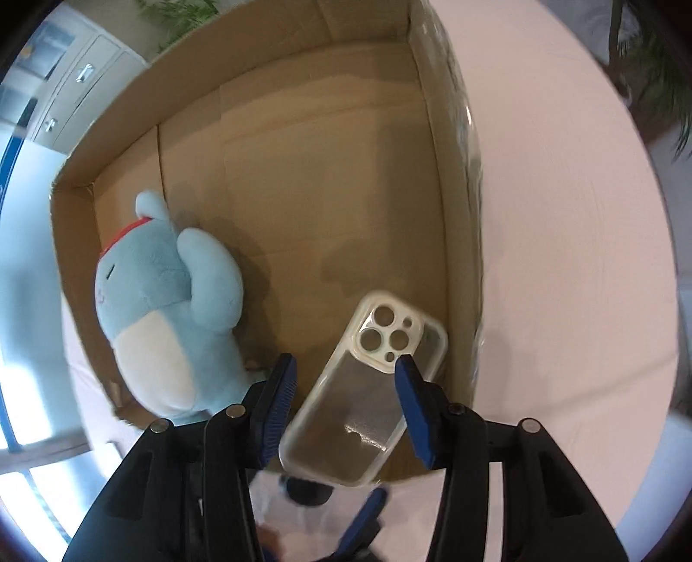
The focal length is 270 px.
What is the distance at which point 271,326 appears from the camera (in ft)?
0.734

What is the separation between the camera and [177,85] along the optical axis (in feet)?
0.487

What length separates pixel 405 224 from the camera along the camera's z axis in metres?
0.181

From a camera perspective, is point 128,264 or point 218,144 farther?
point 218,144

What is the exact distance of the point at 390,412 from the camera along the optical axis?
15.9cm

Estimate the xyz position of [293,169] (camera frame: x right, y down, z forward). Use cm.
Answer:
(-3.7, -8.6, 18.4)

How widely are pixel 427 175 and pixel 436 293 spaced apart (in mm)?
84

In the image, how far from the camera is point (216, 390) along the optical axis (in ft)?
0.538

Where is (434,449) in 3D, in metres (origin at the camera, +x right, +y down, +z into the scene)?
(0.029, 0.053, 0.070)

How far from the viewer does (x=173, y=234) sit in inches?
6.62

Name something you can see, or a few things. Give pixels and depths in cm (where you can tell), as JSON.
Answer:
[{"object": "pink table", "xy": [562, 260]}, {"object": "blue plush toy", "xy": [169, 320], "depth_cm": 15.3}]

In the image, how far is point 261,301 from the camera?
0.720 ft

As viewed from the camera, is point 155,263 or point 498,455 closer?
point 498,455

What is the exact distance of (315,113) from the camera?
0.169 metres

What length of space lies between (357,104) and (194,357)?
0.210 metres

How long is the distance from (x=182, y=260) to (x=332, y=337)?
0.432ft

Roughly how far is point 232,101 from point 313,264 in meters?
0.161

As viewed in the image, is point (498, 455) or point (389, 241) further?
point (389, 241)
